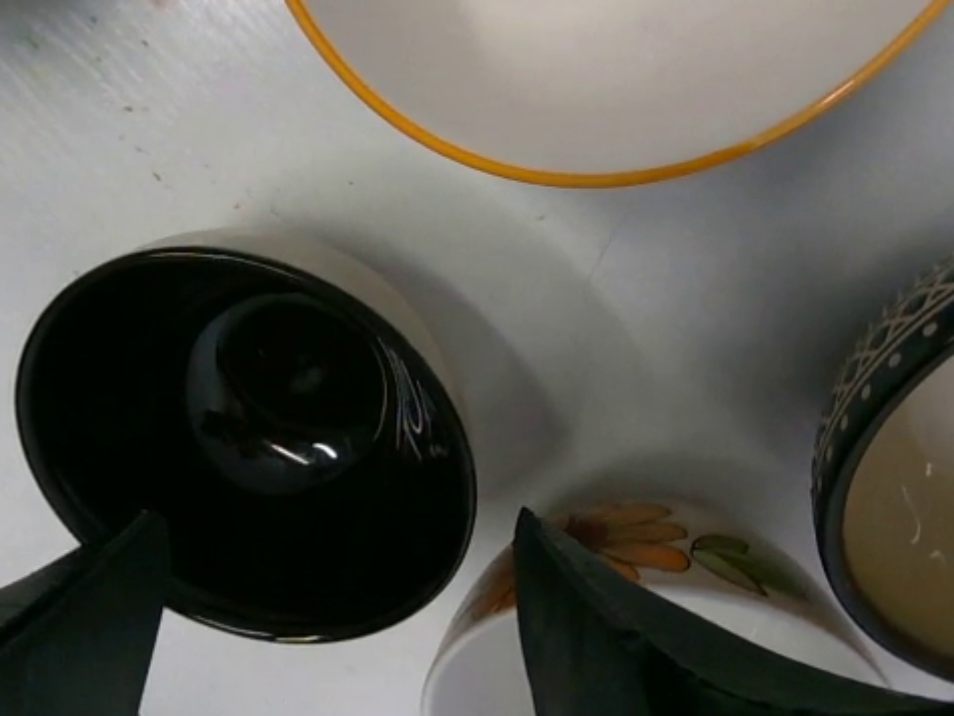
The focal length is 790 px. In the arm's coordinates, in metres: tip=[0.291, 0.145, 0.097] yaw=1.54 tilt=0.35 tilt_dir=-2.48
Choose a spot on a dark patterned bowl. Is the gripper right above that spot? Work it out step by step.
Dark patterned bowl: at (910, 518)
Spot straight below the gripper: (418, 322)
Offset right in the image ≈ 0.126 m
Offset up in the image ≈ -0.023 m
Image right, in the arm's axes = (cos(yaw), sin(yaw)) = (cos(1.54), sin(1.54)) = (0.031, 1.000)
Image up, in the arm's axes = (-sin(yaw), cos(yaw)) = (-1.000, 0.031)
Move = offset right × image right + offset up × image up = 0.126 × (0.031, 1.000) + (-0.023) × (-1.000, 0.031) = (0.027, 0.125) m
New position = tip + move = (0.291, 0.145) + (0.027, 0.125) = (0.318, 0.270) m
Distance to move = √(0.027² + 0.125²) = 0.128 m
Lined up (within 0.02 m)? 0.128 ≥ 0.02, so no
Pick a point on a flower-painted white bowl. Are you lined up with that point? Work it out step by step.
Flower-painted white bowl: at (480, 702)
Spot straight below the gripper: (418, 322)
Offset right in the image ≈ 0.031 m
Offset up in the image ≈ -0.084 m
Image right, in the arm's axes = (cos(yaw), sin(yaw)) = (cos(1.54), sin(1.54)) = (0.031, 1.000)
Image up, in the arm's axes = (-sin(yaw), cos(yaw)) = (-1.000, 0.031)
Move = offset right × image right + offset up × image up = 0.031 × (0.031, 1.000) + (-0.084) × (-1.000, 0.031) = (0.085, 0.028) m
New position = tip + move = (0.291, 0.145) + (0.085, 0.028) = (0.376, 0.173) m
Distance to move = √(0.085² + 0.028²) = 0.089 m
Lined up (within 0.02 m)? 0.089 ≥ 0.02, so no
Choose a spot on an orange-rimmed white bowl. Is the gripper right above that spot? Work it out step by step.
Orange-rimmed white bowl: at (610, 57)
Spot straight below the gripper: (418, 322)
Offset right in the image ≈ 0.040 m
Offset up in the image ≈ 0.072 m
Image right, in the arm's axes = (cos(yaw), sin(yaw)) = (cos(1.54), sin(1.54)) = (0.031, 1.000)
Image up, in the arm's axes = (-sin(yaw), cos(yaw)) = (-1.000, 0.031)
Move = offset right × image right + offset up × image up = 0.040 × (0.031, 1.000) + 0.072 × (-1.000, 0.031) = (-0.071, 0.042) m
New position = tip + move = (0.291, 0.145) + (-0.071, 0.042) = (0.220, 0.187) m
Distance to move = √((-0.071)² + 0.042²) = 0.082 m
Lined up (within 0.02 m)? 0.082 ≥ 0.02, so no
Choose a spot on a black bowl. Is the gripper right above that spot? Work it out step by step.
Black bowl: at (249, 438)
Spot straight below the gripper: (418, 322)
Offset right in the image ≈ -0.046 m
Offset up in the image ≈ -0.034 m
Image right, in the arm's axes = (cos(yaw), sin(yaw)) = (cos(1.54), sin(1.54)) = (0.031, 1.000)
Image up, in the arm's axes = (-sin(yaw), cos(yaw)) = (-1.000, 0.031)
Move = offset right × image right + offset up × image up = -0.046 × (0.031, 1.000) + (-0.034) × (-1.000, 0.031) = (0.033, -0.047) m
New position = tip + move = (0.291, 0.145) + (0.033, -0.047) = (0.324, 0.098) m
Distance to move = √(0.033² + (-0.047)²) = 0.057 m
Lined up (within 0.02 m)? 0.057 ≥ 0.02, so no
